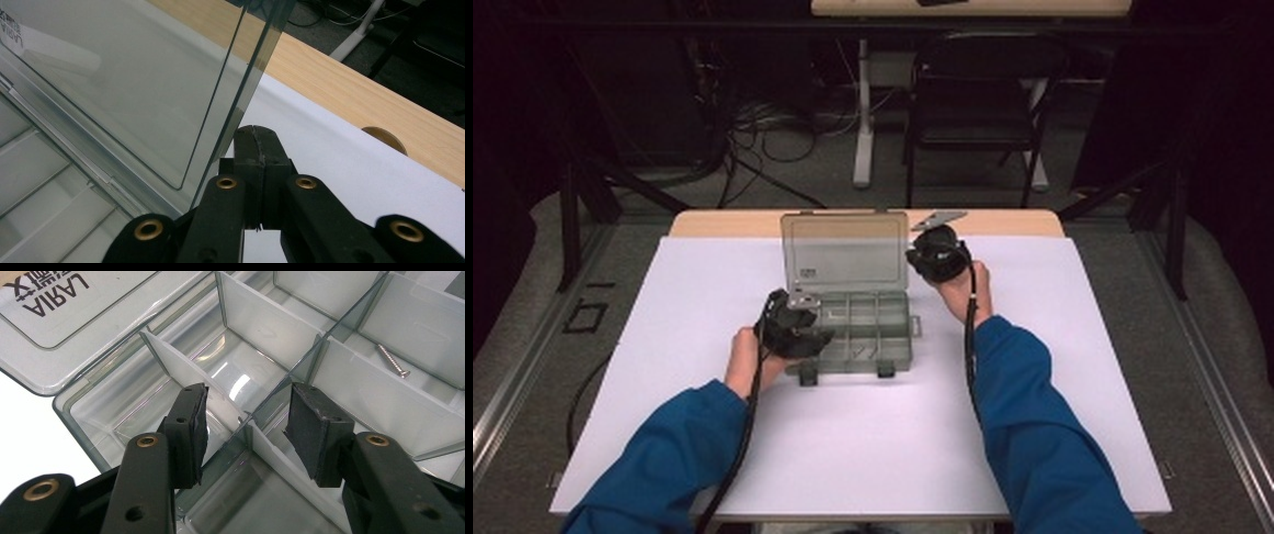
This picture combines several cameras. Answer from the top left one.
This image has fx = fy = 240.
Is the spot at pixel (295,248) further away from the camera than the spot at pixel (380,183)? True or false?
False.

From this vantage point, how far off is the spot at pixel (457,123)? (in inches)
Approx. 43.2 inches.

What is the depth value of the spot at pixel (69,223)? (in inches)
Approx. 4.8 inches.

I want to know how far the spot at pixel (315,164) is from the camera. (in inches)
Approx. 7.2 inches.

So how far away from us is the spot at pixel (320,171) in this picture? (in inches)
Approx. 7.1 inches.

